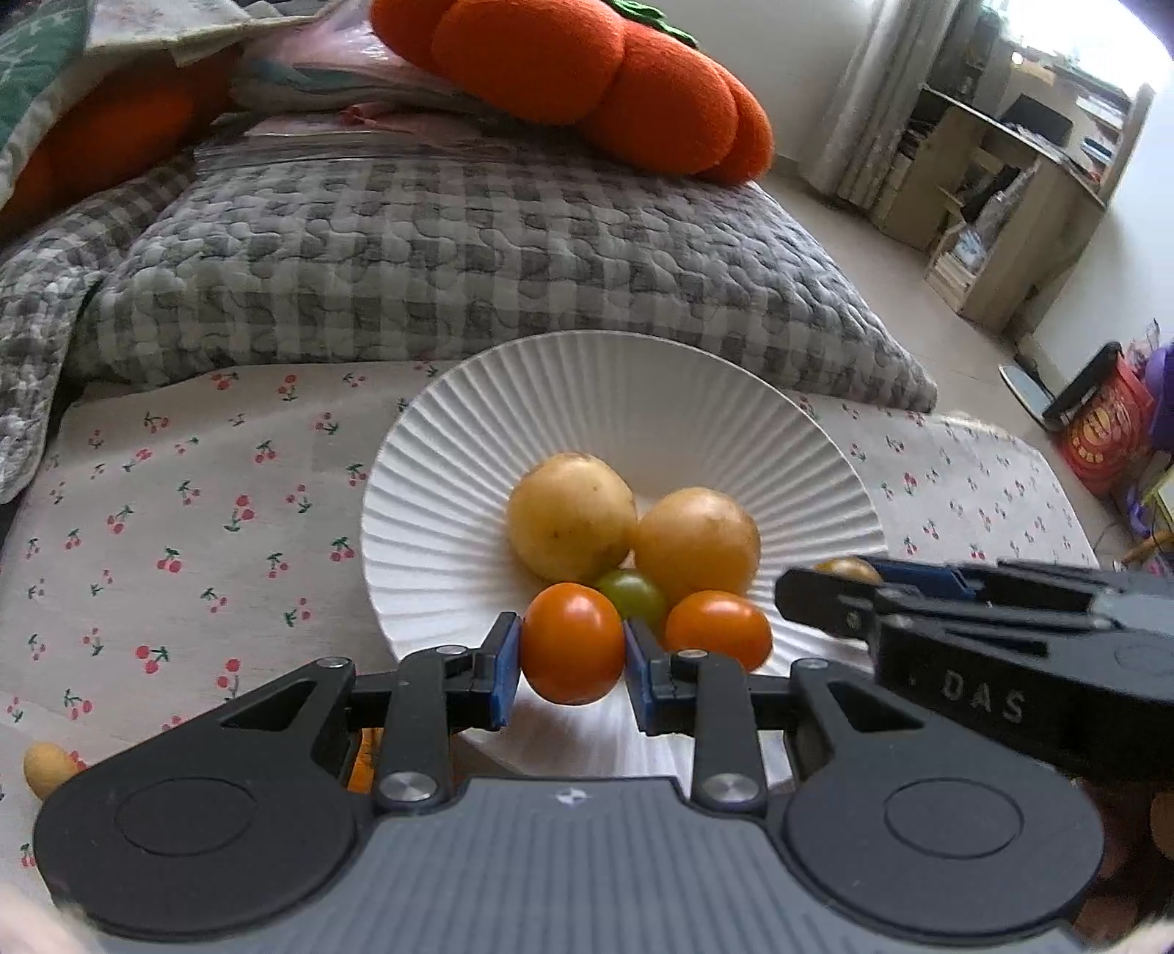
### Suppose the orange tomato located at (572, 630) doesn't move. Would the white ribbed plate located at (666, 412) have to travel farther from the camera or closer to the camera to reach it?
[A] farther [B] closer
[B]

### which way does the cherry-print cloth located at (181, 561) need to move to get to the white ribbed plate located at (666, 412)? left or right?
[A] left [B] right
[B]

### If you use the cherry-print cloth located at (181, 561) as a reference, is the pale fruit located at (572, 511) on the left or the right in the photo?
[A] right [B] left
[A]

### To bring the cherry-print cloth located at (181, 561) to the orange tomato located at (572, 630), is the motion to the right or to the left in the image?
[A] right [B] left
[A]

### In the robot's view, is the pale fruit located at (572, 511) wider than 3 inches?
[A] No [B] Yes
[A]

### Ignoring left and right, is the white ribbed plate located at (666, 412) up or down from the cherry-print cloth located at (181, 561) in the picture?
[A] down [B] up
[B]

